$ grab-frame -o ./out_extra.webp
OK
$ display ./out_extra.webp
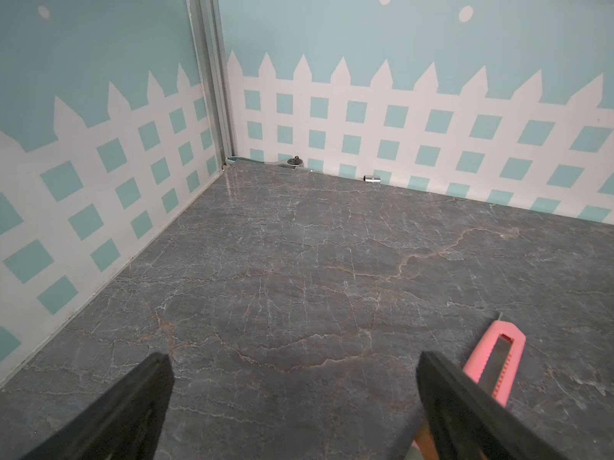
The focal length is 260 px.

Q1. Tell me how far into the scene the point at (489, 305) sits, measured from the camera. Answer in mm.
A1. 262

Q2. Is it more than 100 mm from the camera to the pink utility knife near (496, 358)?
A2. yep

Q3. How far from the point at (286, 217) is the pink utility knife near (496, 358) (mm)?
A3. 249

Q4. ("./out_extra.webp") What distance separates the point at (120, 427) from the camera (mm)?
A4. 67

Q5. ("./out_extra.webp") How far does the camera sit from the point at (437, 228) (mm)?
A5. 344

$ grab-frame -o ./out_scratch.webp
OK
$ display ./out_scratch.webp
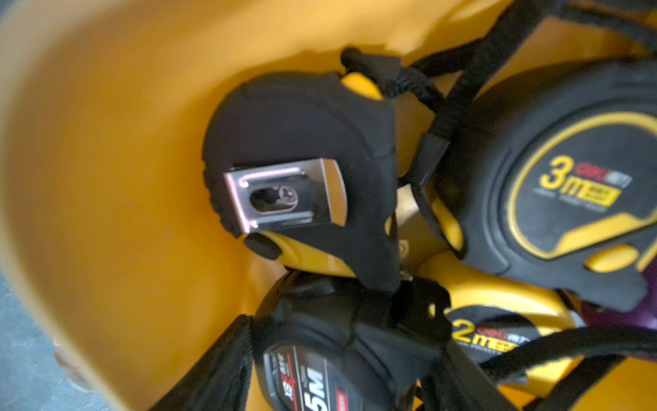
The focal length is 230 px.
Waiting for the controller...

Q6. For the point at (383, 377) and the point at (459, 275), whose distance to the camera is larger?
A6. point at (459, 275)

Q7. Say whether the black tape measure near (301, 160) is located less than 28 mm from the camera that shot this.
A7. nope

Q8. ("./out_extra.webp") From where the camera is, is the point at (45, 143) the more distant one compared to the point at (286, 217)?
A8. nope

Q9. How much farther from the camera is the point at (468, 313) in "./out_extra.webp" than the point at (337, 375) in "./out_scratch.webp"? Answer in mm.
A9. 187

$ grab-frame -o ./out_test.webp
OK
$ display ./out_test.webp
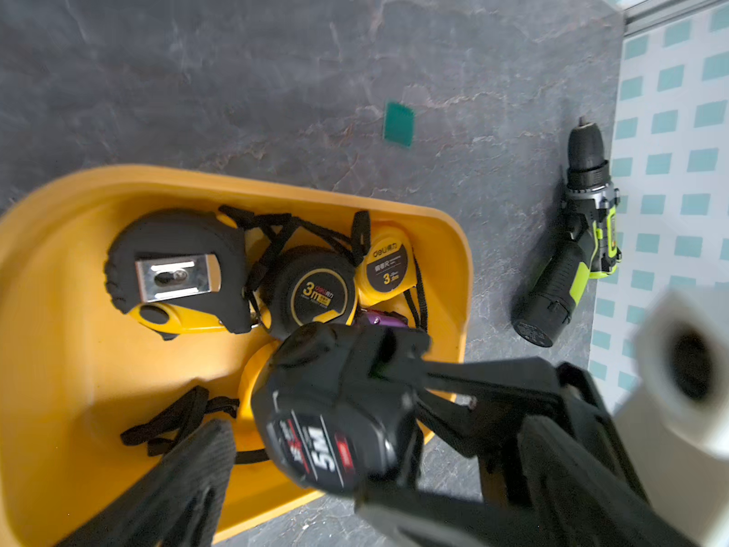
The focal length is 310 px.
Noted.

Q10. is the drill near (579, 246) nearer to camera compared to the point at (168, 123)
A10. nope

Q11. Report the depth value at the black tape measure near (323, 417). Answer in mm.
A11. 114

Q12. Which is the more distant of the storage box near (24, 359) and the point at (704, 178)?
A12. point at (704, 178)

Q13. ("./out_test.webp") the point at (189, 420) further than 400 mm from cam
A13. nope

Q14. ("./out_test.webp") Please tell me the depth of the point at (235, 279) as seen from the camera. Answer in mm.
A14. 173

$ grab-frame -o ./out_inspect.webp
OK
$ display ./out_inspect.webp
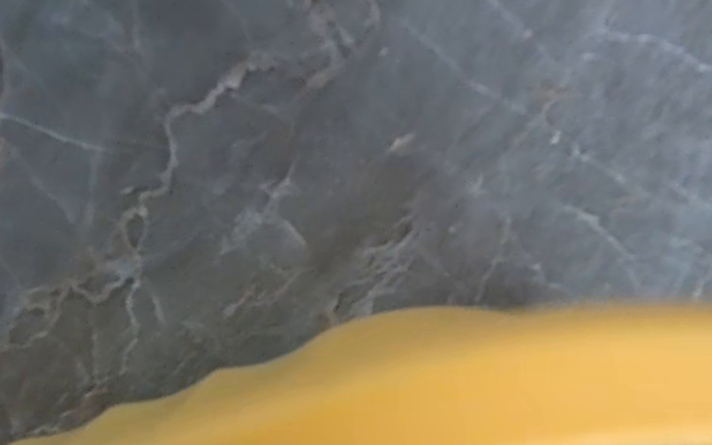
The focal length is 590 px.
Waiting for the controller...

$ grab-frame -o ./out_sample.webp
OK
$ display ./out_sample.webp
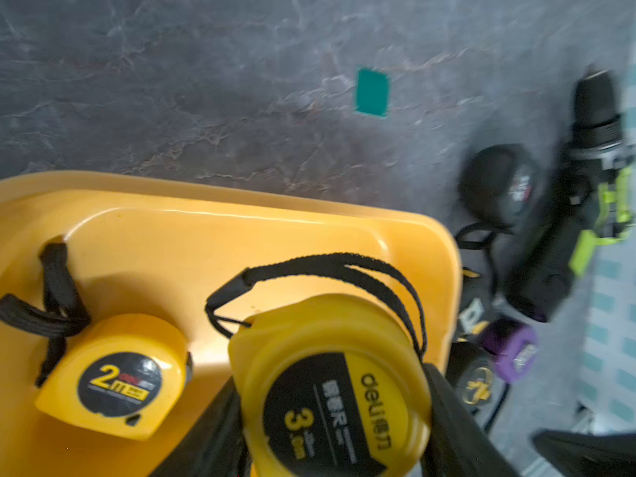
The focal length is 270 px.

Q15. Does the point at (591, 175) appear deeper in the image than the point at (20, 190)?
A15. yep

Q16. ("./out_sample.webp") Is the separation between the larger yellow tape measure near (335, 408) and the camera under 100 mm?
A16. yep

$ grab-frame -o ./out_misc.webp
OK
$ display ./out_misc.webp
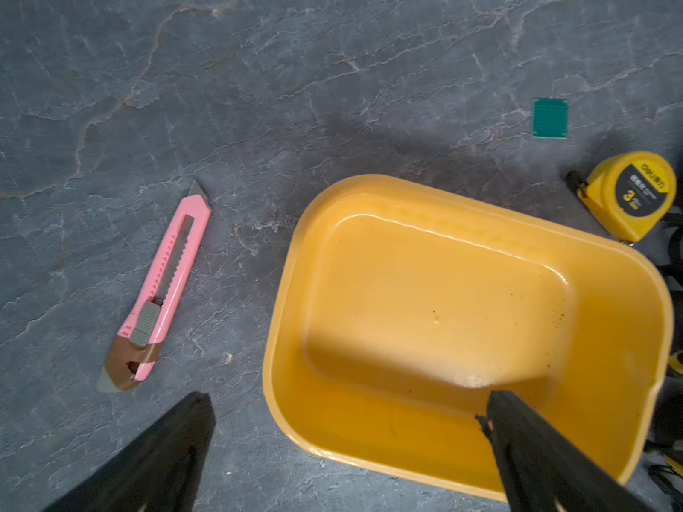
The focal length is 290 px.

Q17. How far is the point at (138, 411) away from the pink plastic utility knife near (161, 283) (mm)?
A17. 103

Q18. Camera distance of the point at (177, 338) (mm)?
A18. 235

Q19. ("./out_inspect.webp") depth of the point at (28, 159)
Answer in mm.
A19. 85

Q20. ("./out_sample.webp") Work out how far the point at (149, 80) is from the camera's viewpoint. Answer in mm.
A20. 146

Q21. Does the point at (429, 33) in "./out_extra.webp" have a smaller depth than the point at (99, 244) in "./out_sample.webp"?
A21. nope

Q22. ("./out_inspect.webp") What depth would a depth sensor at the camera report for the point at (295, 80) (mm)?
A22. 87

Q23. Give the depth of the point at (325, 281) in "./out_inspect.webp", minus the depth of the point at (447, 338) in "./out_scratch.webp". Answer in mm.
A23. 21

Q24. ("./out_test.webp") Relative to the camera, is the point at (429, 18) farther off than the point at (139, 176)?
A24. yep

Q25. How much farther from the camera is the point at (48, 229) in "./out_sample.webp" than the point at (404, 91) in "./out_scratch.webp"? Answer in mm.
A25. 60

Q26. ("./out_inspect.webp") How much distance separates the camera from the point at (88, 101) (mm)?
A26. 85

